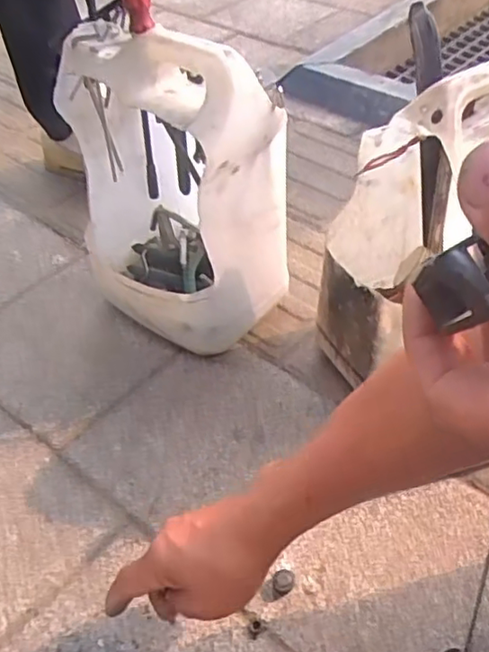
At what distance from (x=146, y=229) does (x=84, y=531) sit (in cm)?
40.8

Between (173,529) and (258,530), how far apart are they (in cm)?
8.0

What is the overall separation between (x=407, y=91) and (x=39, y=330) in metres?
0.808

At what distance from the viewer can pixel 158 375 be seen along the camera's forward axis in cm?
77.9

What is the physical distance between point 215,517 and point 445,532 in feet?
0.898

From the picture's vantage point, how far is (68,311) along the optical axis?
86.1 cm

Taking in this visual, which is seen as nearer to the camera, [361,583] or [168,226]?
[361,583]

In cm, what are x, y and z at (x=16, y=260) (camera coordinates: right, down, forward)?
(-33.1, -9.5, 94.2)

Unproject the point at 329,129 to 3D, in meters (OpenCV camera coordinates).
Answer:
(0.156, -0.359, 1.162)

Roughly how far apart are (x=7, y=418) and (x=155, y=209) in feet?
1.086

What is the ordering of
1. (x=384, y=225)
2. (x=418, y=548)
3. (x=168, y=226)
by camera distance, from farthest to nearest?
(x=168, y=226), (x=384, y=225), (x=418, y=548)

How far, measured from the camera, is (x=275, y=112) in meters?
0.635

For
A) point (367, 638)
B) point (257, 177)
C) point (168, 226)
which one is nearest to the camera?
point (367, 638)

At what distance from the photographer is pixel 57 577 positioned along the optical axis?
607 millimetres

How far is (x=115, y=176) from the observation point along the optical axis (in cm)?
75.5

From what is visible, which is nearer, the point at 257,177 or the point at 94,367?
the point at 257,177

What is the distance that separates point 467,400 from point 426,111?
0.431 meters

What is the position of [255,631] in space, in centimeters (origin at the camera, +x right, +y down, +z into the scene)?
(1.0, 27.5, 55.9)

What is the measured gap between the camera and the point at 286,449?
69.1 centimetres

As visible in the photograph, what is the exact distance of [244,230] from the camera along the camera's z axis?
708 millimetres

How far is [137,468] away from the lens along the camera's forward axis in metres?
0.683

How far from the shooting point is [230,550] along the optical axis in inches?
17.82

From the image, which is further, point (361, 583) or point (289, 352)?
point (289, 352)
